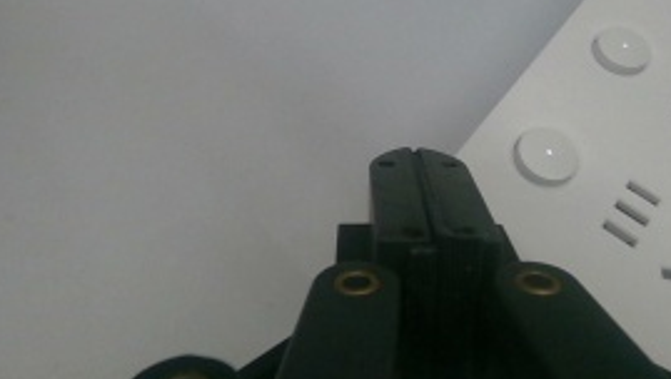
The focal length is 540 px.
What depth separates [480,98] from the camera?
17.4cm

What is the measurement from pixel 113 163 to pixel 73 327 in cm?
4.7

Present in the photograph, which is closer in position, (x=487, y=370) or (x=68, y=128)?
(x=487, y=370)

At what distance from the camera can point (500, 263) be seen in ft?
0.251

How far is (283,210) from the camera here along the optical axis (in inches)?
6.09

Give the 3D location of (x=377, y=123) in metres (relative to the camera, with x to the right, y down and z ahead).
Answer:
(0.013, -0.021, 0.169)

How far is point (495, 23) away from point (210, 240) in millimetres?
123

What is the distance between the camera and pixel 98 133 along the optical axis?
0.164 meters

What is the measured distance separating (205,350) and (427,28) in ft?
0.413

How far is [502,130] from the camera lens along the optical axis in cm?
13.3

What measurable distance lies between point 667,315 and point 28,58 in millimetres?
193

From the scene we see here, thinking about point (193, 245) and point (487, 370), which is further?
point (193, 245)

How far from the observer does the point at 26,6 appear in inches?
7.32

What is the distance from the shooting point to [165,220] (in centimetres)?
15.2

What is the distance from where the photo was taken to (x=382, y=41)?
184mm

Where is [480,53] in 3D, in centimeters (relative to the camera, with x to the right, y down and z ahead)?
(5.0, -4.7, 18.3)

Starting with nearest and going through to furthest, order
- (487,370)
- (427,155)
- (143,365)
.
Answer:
(487,370), (427,155), (143,365)

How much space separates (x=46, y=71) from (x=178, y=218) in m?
0.070

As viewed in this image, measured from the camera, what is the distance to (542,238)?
0.120 metres

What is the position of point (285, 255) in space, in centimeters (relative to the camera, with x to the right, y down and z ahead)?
(-1.3, 1.8, 14.9)

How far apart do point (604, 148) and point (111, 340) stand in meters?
0.131

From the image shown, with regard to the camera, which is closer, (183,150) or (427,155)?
(427,155)

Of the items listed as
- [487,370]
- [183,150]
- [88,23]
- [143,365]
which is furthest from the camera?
[88,23]
